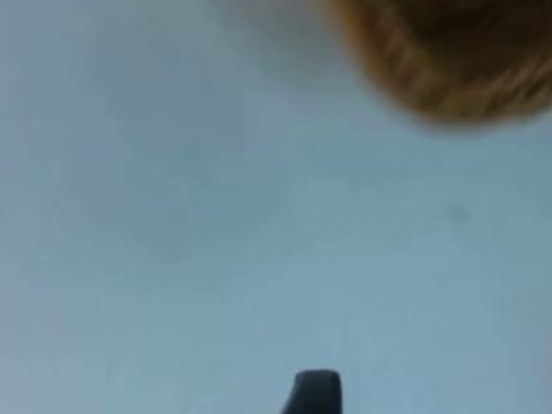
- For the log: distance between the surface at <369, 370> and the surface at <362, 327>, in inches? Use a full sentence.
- The straight-line distance between the surface at <369, 370> and the surface at <362, 327> is 0.6 in.
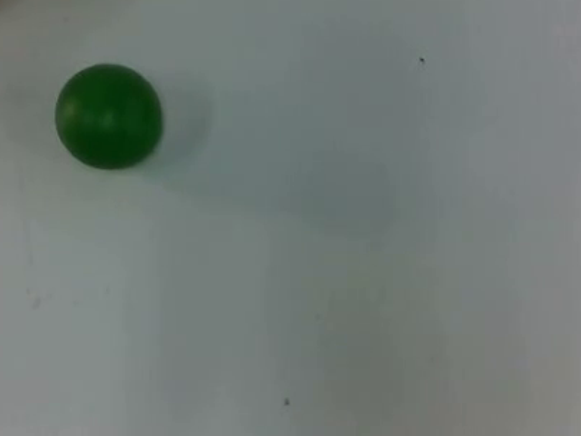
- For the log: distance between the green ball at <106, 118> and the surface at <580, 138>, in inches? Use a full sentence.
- The straight-line distance between the green ball at <106, 118> and the surface at <580, 138> is 8.2 in.
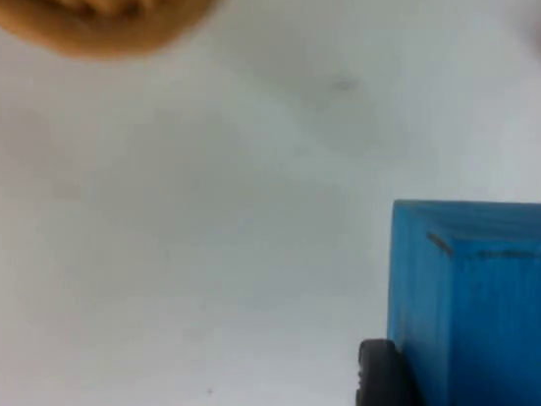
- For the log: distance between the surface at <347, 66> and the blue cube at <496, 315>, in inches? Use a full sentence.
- The straight-line distance between the surface at <347, 66> and the blue cube at <496, 315> is 5.3 in.
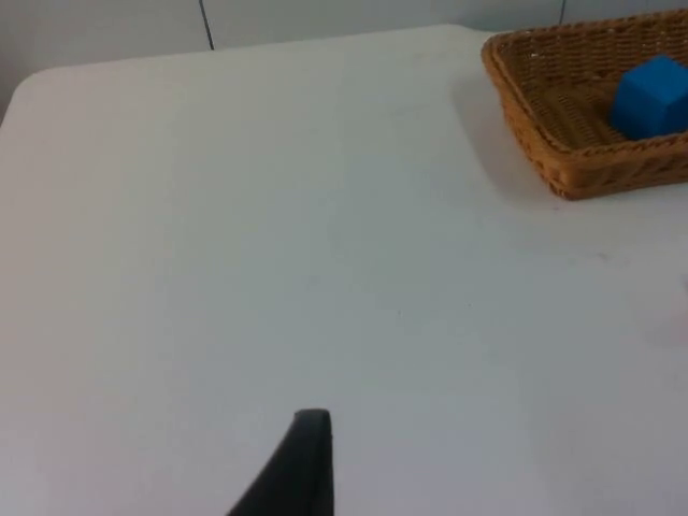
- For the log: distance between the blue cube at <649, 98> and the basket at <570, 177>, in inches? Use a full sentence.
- The straight-line distance between the blue cube at <649, 98> and the basket at <570, 177> is 4.4 in.
